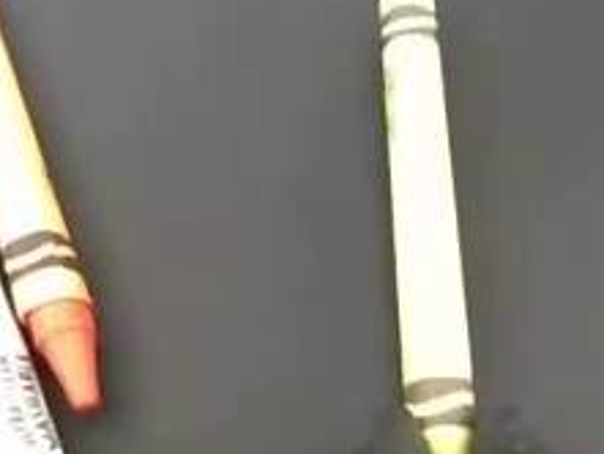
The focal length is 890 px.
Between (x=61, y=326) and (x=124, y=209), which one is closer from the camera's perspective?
(x=61, y=326)

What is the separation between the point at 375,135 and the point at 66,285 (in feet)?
0.172

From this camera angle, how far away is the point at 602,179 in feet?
0.439

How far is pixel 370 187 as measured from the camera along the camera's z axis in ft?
0.449

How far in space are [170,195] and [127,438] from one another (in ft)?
0.128

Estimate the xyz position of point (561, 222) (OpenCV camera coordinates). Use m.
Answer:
(0.038, -0.001, 0.130)

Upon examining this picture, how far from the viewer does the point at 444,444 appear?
0.105m

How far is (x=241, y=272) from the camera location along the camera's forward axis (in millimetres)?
131

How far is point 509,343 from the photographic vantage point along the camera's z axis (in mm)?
121

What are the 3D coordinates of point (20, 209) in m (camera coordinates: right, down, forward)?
(-0.038, -0.002, 0.127)

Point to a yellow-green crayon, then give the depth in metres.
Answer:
[424, 214], 0.124 metres

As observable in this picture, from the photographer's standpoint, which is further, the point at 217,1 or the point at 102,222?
the point at 217,1

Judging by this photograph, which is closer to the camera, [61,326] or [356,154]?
[61,326]

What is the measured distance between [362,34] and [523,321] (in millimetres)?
59

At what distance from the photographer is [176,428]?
0.119 meters

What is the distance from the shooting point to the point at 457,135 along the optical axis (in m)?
0.140

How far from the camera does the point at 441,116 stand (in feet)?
0.444

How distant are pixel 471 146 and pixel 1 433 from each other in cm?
7.9
